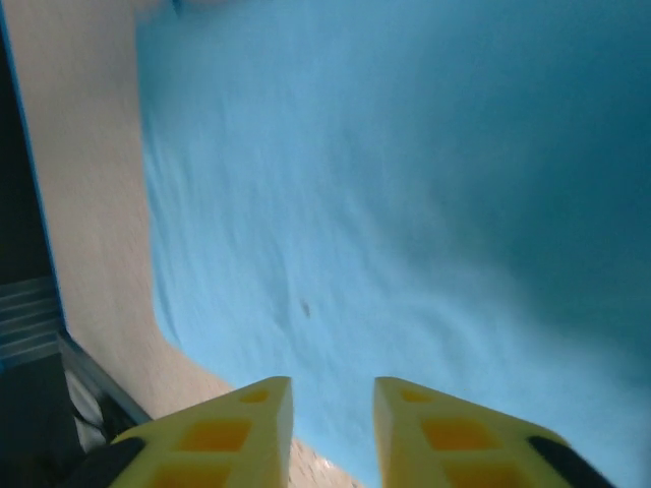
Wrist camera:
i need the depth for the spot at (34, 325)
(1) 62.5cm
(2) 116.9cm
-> (1) 62.5cm
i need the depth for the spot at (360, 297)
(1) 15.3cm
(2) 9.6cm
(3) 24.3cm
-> (1) 15.3cm
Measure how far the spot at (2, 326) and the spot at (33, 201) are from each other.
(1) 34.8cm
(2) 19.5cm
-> (2) 19.5cm
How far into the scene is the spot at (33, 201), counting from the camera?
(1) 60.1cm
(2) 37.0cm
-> (1) 60.1cm
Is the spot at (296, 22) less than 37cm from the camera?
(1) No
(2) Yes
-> (2) Yes
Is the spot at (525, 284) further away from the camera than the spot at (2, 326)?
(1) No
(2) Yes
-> (1) No
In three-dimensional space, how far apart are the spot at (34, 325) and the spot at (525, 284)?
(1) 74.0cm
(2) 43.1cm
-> (1) 74.0cm
